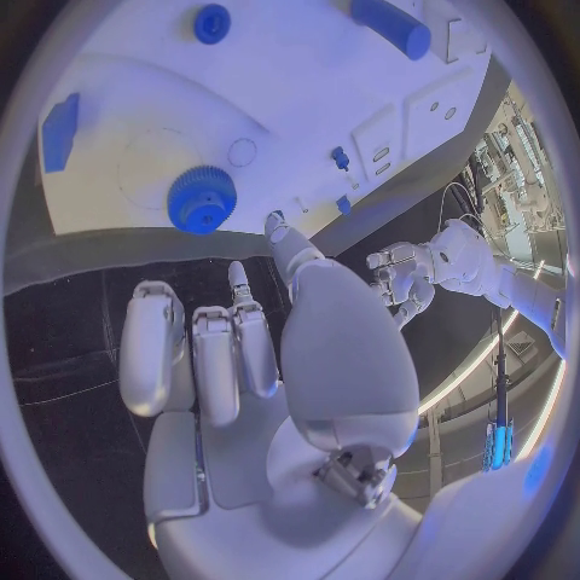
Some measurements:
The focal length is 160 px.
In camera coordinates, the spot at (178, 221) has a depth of 11.9 cm.
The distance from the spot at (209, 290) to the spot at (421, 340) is 134.2 cm.
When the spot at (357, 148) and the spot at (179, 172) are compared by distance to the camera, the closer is the spot at (179, 172).
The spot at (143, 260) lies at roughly 16.0 cm from the camera.
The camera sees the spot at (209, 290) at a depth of 78.0 cm.
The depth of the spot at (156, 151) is 7.3 cm.
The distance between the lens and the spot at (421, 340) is 86.3 cm.
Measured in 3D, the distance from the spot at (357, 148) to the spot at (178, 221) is 19.4 cm.
